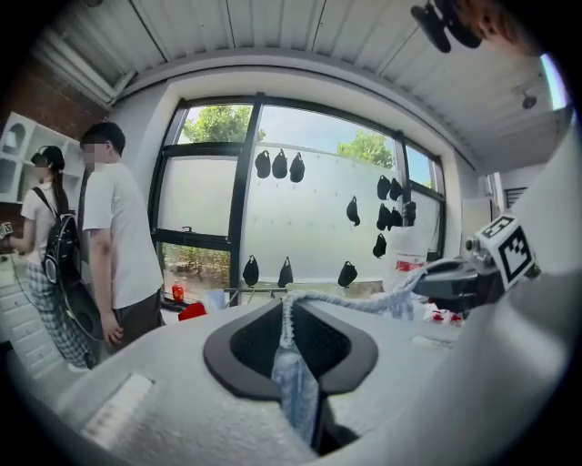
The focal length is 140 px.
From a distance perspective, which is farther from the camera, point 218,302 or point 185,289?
point 185,289

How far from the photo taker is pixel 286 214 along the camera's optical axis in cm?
117.9

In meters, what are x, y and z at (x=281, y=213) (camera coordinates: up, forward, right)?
(0.160, 1.175, -0.050)

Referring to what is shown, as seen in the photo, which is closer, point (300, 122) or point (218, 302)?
point (218, 302)

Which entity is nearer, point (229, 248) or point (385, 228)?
point (229, 248)

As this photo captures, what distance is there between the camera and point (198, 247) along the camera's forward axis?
1.05 meters

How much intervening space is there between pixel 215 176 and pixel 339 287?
154.9cm

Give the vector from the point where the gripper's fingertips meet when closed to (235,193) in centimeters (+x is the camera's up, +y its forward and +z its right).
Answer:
(36.2, 92.9, -41.6)

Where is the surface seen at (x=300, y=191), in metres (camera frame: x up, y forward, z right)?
(0.357, 1.182, 0.118)

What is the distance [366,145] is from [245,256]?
1693 mm

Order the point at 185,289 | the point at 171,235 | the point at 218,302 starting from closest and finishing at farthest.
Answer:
the point at 218,302
the point at 171,235
the point at 185,289

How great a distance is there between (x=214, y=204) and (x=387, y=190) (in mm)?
1719

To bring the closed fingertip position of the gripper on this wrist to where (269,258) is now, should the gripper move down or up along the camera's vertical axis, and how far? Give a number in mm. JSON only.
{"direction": "down", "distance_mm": 183}

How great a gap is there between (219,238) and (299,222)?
0.69m

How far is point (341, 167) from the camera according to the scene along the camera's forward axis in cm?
120.9

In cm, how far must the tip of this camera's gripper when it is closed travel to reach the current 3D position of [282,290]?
74.9

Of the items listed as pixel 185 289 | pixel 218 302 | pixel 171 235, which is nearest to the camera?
pixel 218 302

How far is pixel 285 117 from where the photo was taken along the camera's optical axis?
45.25 inches

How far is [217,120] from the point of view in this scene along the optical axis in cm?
107.8

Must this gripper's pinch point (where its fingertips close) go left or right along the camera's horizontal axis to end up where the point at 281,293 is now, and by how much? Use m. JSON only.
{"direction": "left", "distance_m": 0.042}

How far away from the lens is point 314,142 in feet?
3.87

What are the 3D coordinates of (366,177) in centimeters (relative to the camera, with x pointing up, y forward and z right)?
(56.0, 123.4, 80.2)

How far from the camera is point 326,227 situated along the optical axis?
1.21 m

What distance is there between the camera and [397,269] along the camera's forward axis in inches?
25.93

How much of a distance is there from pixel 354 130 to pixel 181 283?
7.942 feet

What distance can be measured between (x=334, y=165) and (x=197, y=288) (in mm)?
1781

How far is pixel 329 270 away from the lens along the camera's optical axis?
4.041ft
